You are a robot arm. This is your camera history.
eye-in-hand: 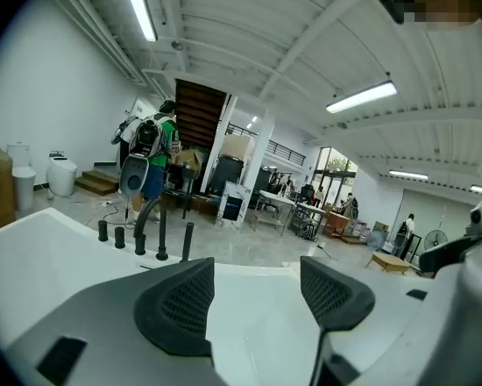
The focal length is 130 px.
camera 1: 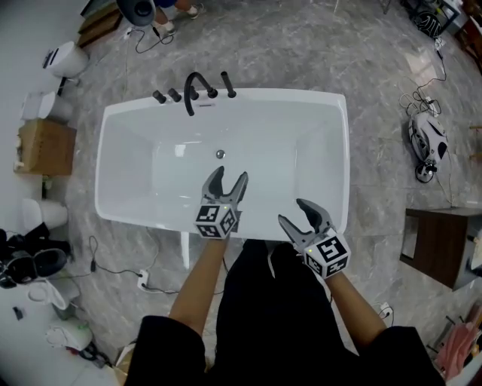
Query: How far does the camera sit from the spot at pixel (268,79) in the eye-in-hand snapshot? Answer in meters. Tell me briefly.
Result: Close to 2.03 m.
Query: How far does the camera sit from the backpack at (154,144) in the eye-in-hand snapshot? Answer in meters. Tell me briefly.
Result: About 1.30 m from the camera.
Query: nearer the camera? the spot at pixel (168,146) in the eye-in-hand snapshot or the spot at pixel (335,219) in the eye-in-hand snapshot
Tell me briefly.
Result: It looks like the spot at pixel (168,146) in the eye-in-hand snapshot is nearer.
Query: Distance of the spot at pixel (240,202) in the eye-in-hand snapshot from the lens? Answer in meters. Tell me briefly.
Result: Maybe 2.40 m.
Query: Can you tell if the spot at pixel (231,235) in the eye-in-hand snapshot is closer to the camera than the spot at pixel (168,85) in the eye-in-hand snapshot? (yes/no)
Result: Yes
